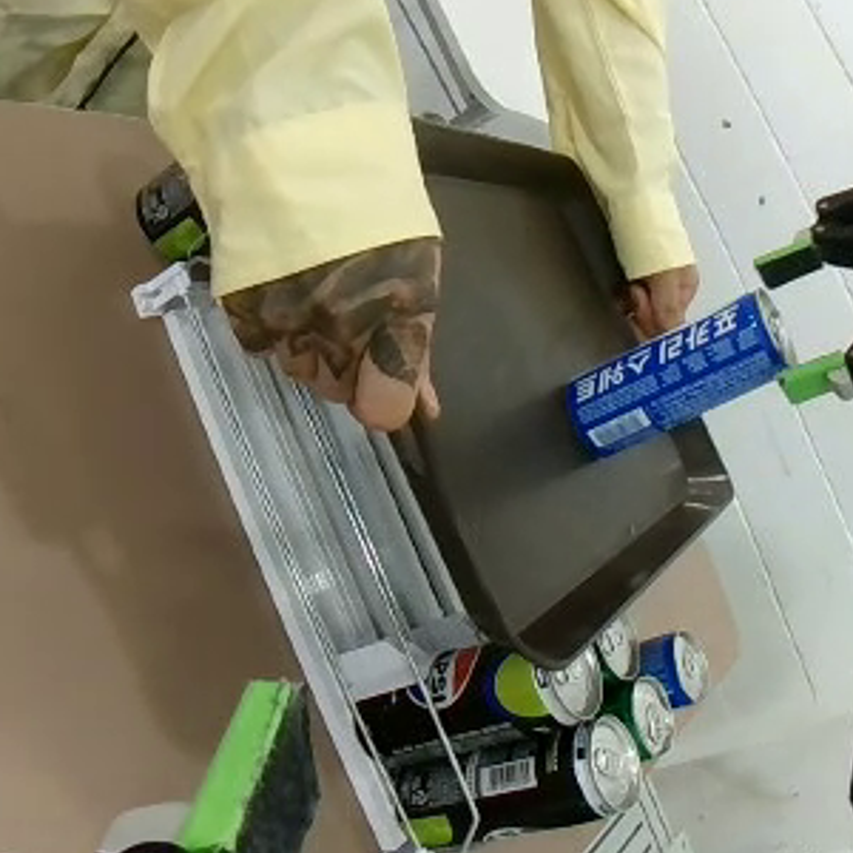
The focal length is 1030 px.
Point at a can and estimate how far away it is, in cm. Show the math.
Pixel: (669, 373)
Opposite edges: (572, 429), (780, 329)
Size in the image = sqrt((780 - 572)^2 + (429 - 329)^2) = 231 px
Real size ≈ 13.6 cm
Distance from the camera = focal length * real size / size in the image = 1030 * 13.6 / 231 = 60.6 cm
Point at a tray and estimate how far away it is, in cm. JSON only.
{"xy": [493, 453], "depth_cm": 52.9}
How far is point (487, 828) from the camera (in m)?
0.531
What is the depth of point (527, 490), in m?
0.543
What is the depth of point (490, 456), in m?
0.527
